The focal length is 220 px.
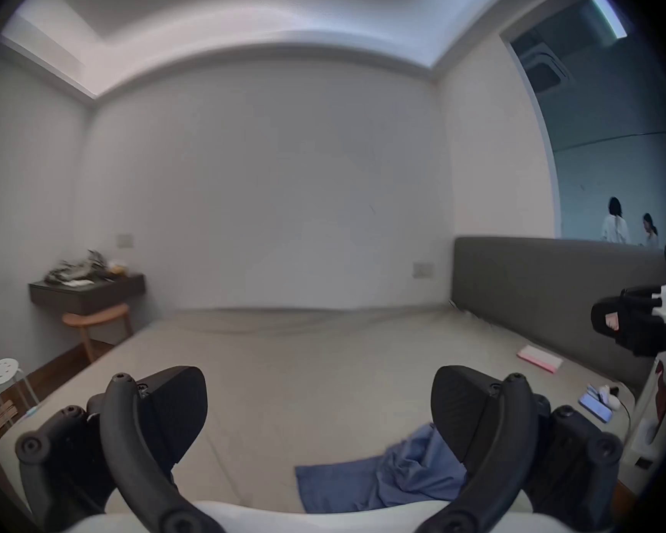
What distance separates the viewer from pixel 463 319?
121.8cm

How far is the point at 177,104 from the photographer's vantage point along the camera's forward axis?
1036mm

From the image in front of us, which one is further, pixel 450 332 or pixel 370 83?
pixel 370 83

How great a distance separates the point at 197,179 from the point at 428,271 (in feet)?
5.638

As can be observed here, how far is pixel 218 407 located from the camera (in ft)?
1.593

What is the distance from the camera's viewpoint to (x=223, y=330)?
1.020 meters

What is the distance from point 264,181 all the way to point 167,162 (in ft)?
2.486

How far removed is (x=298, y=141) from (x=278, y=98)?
1.261 feet

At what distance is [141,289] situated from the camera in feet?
3.713

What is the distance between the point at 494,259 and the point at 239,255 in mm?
1563

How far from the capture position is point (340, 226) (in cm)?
136.3

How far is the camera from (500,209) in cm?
106.7

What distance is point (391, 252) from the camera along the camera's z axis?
4.712 feet

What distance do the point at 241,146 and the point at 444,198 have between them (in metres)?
1.477

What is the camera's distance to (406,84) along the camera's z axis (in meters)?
1.309

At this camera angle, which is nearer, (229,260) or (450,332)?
(450,332)

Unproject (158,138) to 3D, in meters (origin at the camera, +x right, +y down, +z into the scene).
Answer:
(-1.249, -0.942, 1.054)

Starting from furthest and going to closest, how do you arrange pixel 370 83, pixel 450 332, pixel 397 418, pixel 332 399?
pixel 370 83 → pixel 450 332 → pixel 332 399 → pixel 397 418

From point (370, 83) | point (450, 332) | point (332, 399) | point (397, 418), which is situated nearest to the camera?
point (397, 418)

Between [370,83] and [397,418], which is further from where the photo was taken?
[370,83]

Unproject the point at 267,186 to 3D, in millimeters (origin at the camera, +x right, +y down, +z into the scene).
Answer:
(-404, -498, 1258)

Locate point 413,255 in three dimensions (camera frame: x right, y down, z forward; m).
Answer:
(0.562, -0.076, 1.465)

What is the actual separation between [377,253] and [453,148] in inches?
42.18
